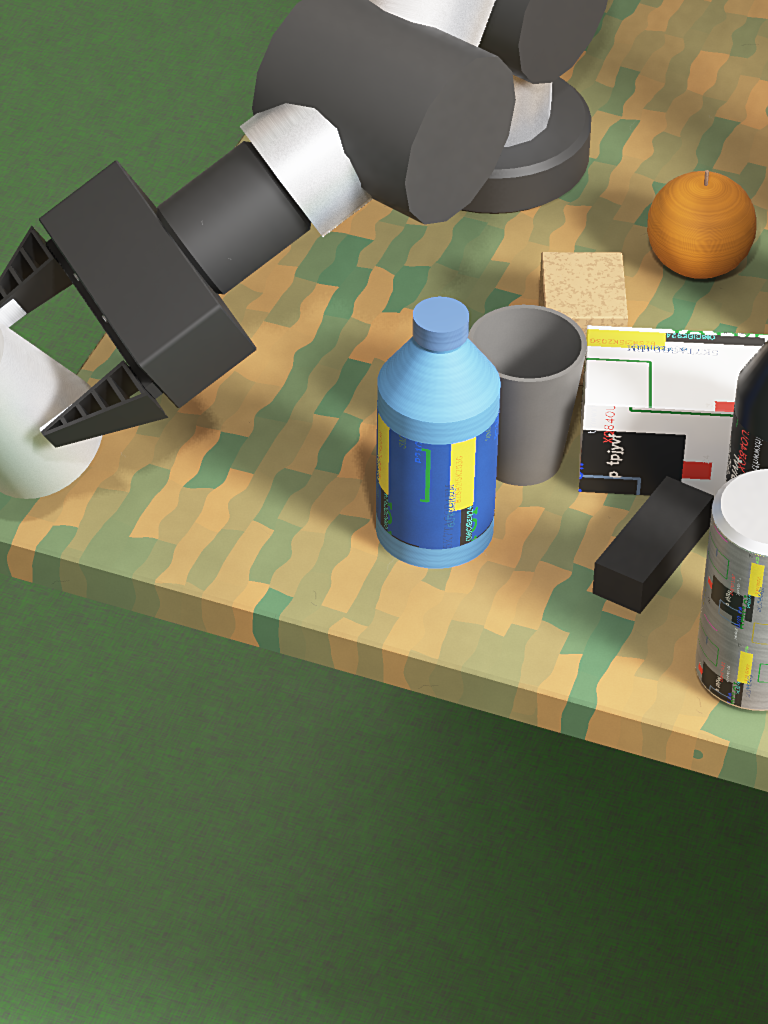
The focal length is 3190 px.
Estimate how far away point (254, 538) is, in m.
1.797
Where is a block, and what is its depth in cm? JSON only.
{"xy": [652, 544], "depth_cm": 176.2}
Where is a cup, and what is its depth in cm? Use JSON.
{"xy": [532, 386], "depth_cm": 176.7}
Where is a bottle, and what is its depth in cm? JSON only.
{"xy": [437, 442], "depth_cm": 171.6}
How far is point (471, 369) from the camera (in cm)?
170.9
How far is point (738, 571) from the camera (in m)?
1.637
